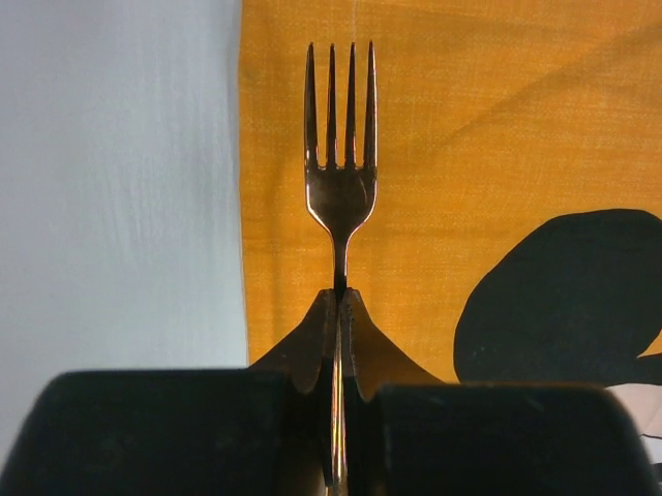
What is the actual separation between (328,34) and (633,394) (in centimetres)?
30.4

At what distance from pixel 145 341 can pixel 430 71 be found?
0.191 metres

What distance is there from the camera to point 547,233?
8.41 inches

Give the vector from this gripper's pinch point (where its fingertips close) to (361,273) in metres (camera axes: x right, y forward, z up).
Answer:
(0.012, 0.060, 0.006)

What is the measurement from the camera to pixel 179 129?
6.73 inches

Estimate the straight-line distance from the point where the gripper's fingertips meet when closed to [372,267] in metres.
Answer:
0.063

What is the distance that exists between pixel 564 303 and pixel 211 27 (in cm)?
23.2

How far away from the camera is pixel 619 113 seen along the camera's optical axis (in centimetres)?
19.1

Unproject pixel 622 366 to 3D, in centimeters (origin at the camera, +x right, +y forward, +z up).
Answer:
(18.9, 26.4, -7.8)

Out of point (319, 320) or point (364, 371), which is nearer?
point (364, 371)

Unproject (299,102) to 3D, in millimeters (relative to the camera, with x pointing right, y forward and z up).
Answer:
(-16, 171, 62)

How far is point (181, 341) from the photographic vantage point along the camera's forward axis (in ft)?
0.695

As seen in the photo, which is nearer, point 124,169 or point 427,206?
point 124,169

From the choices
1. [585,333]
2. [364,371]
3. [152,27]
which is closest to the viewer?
[364,371]

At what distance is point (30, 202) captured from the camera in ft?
0.572

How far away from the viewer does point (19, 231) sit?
0.179 meters

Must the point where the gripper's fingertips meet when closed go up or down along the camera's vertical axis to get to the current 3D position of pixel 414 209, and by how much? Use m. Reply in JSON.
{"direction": "up", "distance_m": 0.038}

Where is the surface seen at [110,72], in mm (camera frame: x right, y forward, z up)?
(-90, 159, 70)

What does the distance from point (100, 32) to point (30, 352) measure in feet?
0.520

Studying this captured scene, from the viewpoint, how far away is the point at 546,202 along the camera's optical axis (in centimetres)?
20.6

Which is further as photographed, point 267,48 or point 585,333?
point 585,333

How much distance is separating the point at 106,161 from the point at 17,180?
3.8 centimetres

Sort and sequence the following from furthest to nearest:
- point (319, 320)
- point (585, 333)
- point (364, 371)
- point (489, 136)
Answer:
point (585, 333), point (489, 136), point (319, 320), point (364, 371)

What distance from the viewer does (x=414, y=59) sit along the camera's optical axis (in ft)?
0.560

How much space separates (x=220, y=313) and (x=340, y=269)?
0.314 ft

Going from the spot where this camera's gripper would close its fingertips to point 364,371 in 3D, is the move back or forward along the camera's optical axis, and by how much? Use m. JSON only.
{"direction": "back", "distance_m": 0.073}

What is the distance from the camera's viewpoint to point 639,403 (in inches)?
11.11
